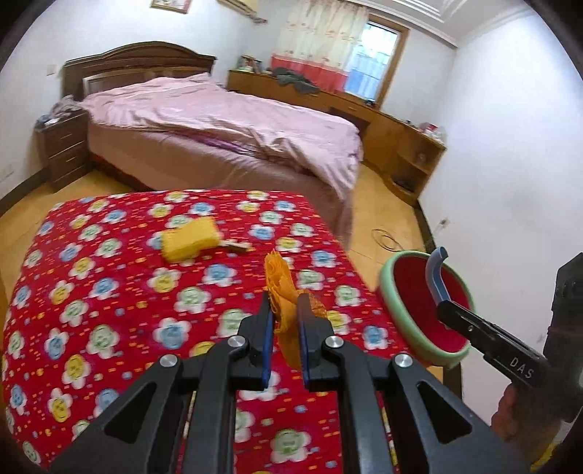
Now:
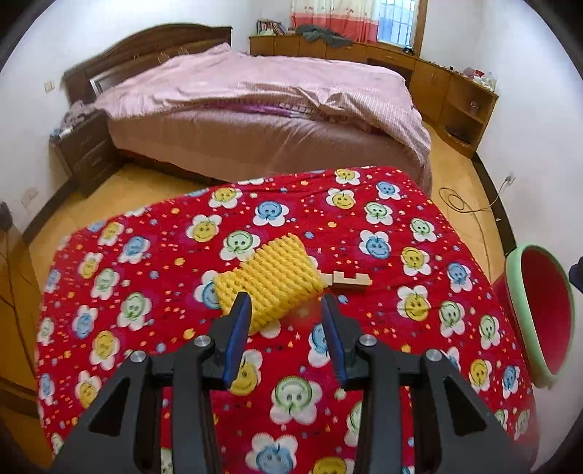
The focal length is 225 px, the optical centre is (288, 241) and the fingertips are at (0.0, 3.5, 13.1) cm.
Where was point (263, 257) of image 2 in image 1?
[191, 225]
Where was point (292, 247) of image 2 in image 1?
[207, 222]
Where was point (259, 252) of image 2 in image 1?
[188, 224]
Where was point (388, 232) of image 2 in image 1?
[273, 227]
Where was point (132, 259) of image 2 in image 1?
[111, 221]
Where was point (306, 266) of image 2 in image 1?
[212, 231]
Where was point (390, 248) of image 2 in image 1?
[273, 235]
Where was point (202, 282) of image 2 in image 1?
[154, 236]
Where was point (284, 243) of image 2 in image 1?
[203, 220]
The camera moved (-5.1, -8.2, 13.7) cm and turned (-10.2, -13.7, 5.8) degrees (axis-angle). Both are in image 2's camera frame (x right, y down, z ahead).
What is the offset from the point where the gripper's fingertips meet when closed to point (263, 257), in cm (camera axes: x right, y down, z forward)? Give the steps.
In image 1: (191, 225)
Lens distortion: small
With the camera's turn undone = (191, 225) rotated by (10.2, 13.7, -5.8) degrees = (245, 193)
Parallax in y = 193 - 257 = -64 px
Pixels from centre = 193 - 241 = -48 px
Depth = (focal length × move down - pixels from centre × move ahead) / parallax = (225 × (-8.2) - (-48) × 13.7) / (-64) = (-1845 - (-657.6)) / (-64) = -1187.4 / (-64) = 18.6 cm
Right of the camera = (x - centre x) × depth / focal length = (263 - 288) × 18.6 / 225 = -2.1 cm
Down from the camera = (y - centre y) × depth / focal length = (257 - 241) × 18.6 / 225 = 1.3 cm
Offset = (right, down, depth) - fingertips = (-2.1, 1.3, 18.6) - (0.0, 3.5, 13.1) = (-2.1, -2.2, 5.5) cm
Would the fingertips close on that exact spot? no
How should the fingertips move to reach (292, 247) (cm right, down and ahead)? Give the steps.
In image 1: (207, 222)
Lens distortion: small
With the camera's turn undone = (207, 222) rotated by (10.2, 13.7, -5.8) degrees = (259, 188)
Parallax in y = 188 - 247 = -59 px
Pixels from centre = 188 - 241 = -53 px
Depth = (focal length × move down - pixels from centre × move ahead) / parallax = (225 × (-8.2) - (-53) × 13.7) / (-59) = (-1845 - (-726.1)) / (-59) = -1118.9 / (-59) = 19.0 cm
Right of the camera = (x - centre x) × depth / focal length = (292 - 288) × 19.0 / 225 = 0.3 cm
Down from the camera = (y - centre y) × depth / focal length = (247 - 241) × 19.0 / 225 = 0.5 cm
Offset = (right, down, depth) - fingertips = (0.3, 0.5, 19.0) - (0.0, 3.5, 13.1) = (0.3, -3.0, 5.9) cm
Would the fingertips close on that exact spot? no
